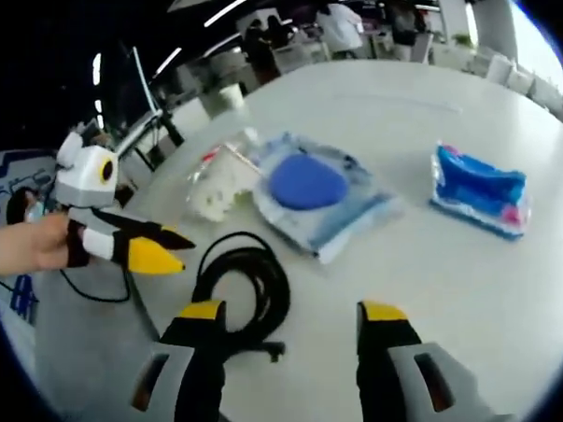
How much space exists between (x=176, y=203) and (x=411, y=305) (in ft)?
1.23

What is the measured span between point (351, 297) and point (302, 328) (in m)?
0.05

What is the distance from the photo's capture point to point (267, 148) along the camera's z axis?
294 millimetres

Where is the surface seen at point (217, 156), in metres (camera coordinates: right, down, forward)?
(-0.073, -0.062, 0.210)

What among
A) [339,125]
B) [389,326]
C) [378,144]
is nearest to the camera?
[389,326]

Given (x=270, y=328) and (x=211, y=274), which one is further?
(x=211, y=274)

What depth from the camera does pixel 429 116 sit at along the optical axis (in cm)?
25.9

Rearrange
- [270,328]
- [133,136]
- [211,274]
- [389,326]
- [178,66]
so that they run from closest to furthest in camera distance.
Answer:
[389,326]
[270,328]
[211,274]
[133,136]
[178,66]

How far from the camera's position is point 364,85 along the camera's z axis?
0.43m

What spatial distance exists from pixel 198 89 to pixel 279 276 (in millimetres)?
5119

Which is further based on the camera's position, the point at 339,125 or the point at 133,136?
the point at 133,136

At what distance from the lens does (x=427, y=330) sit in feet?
0.32

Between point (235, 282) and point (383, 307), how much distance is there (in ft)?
0.48

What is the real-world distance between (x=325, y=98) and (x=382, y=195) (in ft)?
1.20

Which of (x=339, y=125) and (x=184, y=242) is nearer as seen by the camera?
(x=184, y=242)

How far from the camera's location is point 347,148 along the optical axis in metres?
0.26

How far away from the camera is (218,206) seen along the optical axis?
21.9 centimetres

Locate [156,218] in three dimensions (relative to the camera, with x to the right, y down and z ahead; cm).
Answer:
(-24.6, 1.2, 33.2)

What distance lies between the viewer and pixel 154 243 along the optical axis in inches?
5.37

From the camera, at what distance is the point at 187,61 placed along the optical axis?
3237 millimetres

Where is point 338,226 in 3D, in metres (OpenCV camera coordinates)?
(0.050, 0.013, 0.168)

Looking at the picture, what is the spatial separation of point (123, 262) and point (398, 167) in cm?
30.0

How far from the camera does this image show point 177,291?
201mm
